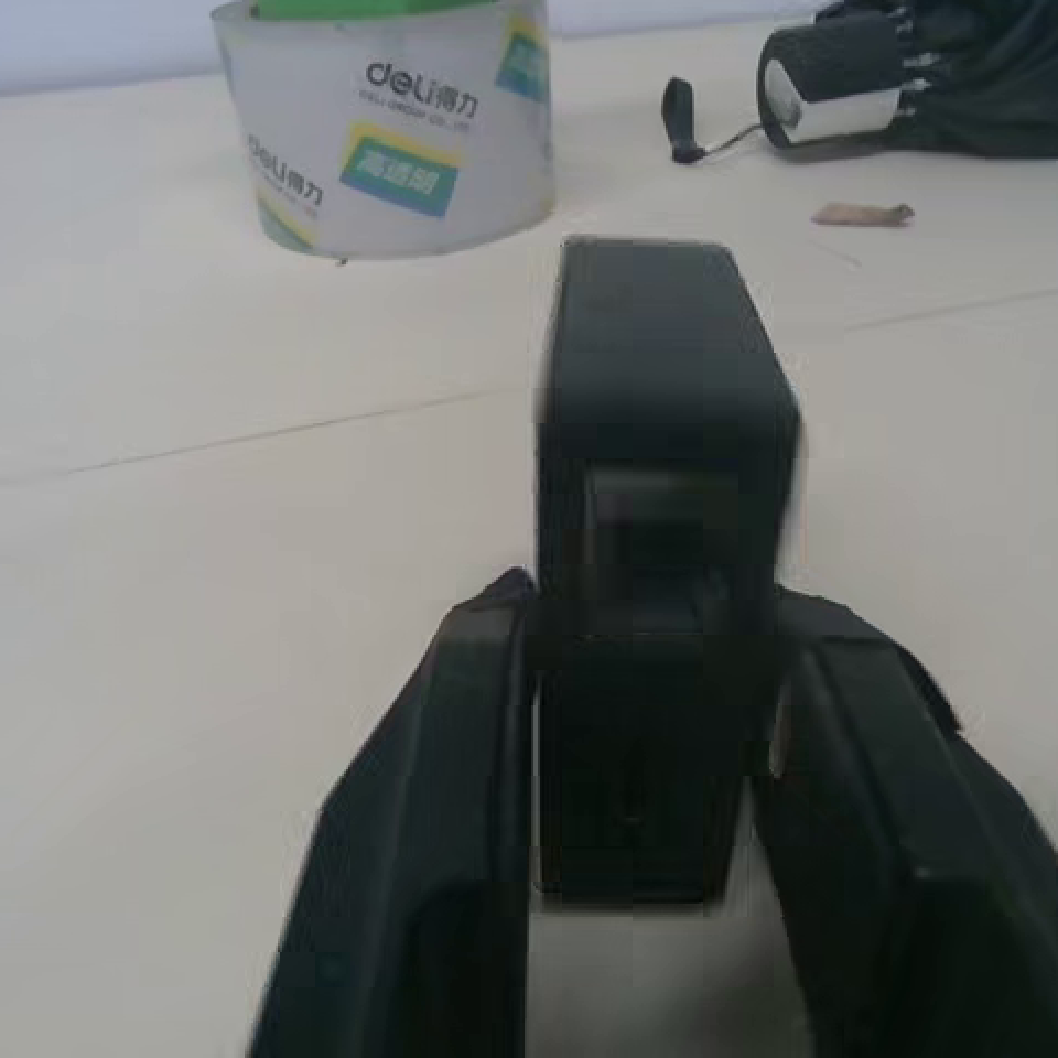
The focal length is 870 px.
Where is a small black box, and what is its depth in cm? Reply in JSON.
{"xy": [666, 417], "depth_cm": 7.3}
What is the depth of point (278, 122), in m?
0.24
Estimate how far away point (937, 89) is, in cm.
30.0
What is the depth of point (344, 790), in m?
0.07
